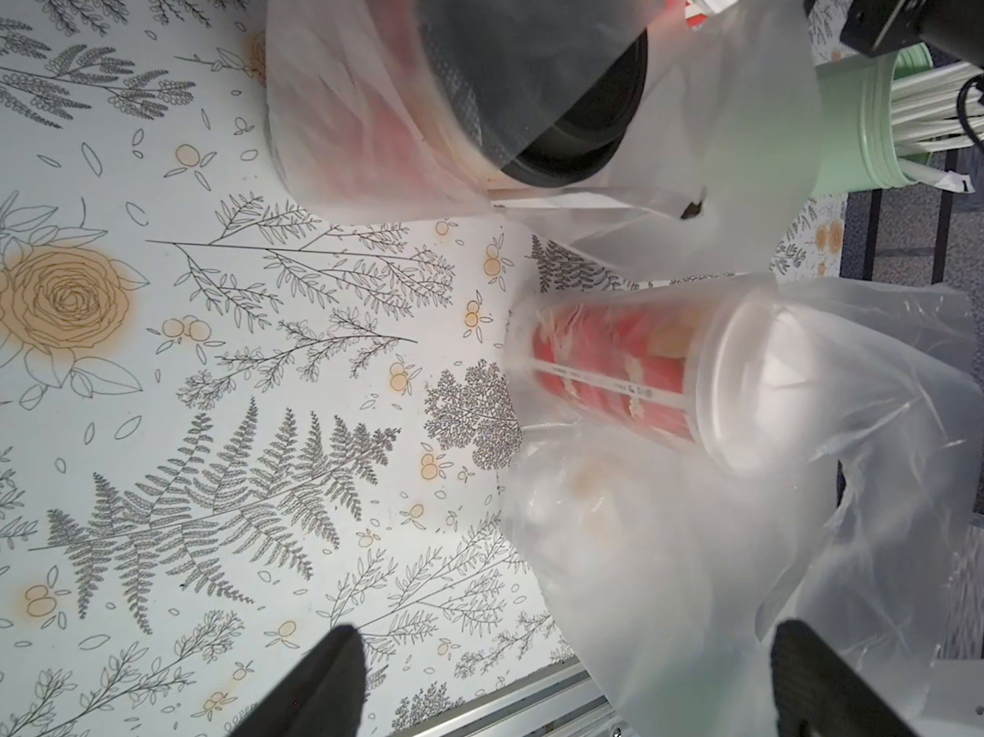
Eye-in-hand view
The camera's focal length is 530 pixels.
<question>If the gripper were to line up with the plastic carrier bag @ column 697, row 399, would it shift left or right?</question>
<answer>right</answer>
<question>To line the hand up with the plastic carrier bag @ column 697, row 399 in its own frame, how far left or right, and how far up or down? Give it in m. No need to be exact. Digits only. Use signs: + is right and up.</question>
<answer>[0.06, -0.04]</answer>
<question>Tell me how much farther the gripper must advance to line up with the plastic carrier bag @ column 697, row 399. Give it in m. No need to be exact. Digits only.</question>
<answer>0.15</answer>
